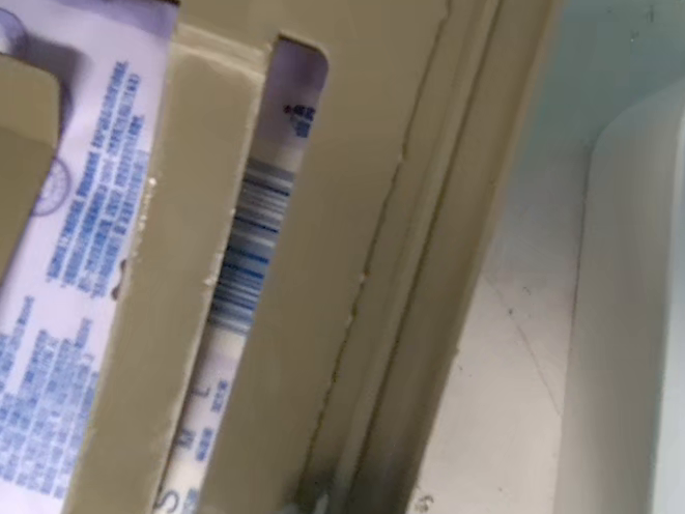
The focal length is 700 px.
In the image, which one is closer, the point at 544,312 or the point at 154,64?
the point at 154,64

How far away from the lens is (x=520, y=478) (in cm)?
19.6

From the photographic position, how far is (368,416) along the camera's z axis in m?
0.103

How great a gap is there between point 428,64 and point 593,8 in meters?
0.113

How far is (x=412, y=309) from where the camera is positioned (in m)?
0.103

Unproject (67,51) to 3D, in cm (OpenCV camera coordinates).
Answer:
(-4.8, -3.3, 11.6)

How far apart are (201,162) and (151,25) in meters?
0.025

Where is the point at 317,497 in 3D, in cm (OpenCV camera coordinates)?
(-0.4, 3.1, 10.5)

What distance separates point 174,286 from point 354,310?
2.9 cm

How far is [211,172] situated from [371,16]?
0.110ft

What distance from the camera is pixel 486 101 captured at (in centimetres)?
10.0

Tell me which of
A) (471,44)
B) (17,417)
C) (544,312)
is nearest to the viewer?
(471,44)

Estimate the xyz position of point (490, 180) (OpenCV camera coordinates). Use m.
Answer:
(0.021, -0.011, 0.100)

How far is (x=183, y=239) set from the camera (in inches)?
4.36

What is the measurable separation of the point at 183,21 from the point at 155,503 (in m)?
0.071

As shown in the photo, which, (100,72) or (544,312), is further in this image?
(544,312)

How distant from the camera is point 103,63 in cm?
11.6

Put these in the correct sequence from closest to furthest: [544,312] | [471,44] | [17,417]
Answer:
[471,44] < [17,417] < [544,312]

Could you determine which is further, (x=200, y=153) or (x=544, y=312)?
(x=544, y=312)

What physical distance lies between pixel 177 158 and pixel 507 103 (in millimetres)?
51

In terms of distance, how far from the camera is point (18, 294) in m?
0.119

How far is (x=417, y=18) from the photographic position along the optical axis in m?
0.102

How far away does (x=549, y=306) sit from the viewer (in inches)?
7.64
